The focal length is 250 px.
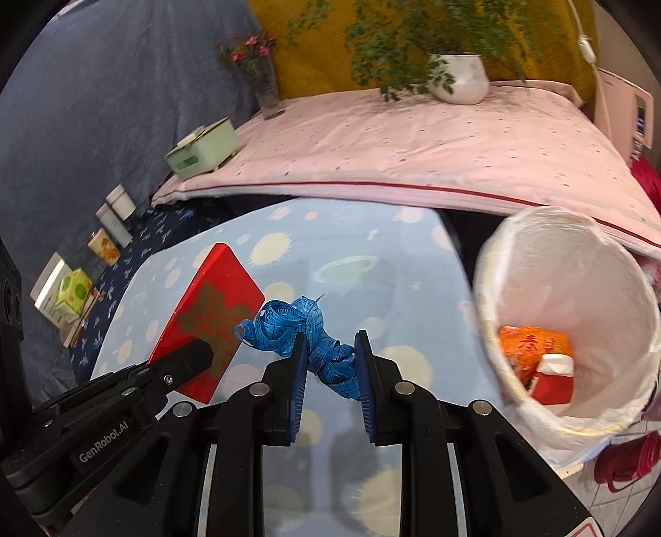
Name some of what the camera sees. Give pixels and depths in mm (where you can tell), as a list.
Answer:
- green box [203,149]: 525 mm
- white-lined trash bin [598,269]
- pink-covered bed [413,144]: 363 mm
- bunched blue measuring tape [298,326]: 128 mm
- potted plant [459,78]: 397 mm
- orange wrapper [525,347]: 290 mm

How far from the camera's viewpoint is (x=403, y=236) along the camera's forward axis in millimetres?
286

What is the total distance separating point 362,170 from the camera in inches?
13.17

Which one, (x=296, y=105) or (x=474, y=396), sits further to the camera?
(x=296, y=105)

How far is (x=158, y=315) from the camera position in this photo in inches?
13.76

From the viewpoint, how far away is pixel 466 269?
264 mm

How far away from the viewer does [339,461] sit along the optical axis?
0.523 ft

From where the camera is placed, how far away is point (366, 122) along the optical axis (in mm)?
493

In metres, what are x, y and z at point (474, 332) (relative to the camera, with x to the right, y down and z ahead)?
(0.120, 0.046, 0.189)

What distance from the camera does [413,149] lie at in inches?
13.81

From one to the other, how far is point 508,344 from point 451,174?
0.846ft

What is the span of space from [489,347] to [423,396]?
0.435 ft

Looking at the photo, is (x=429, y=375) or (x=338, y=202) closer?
(x=429, y=375)

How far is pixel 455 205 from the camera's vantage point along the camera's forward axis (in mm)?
282

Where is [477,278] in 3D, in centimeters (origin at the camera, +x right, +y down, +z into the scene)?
(13.5, 0.0, 21.1)

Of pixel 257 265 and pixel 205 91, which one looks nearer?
pixel 257 265

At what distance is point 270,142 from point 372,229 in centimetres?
47.0

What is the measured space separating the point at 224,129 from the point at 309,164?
1.244 feet
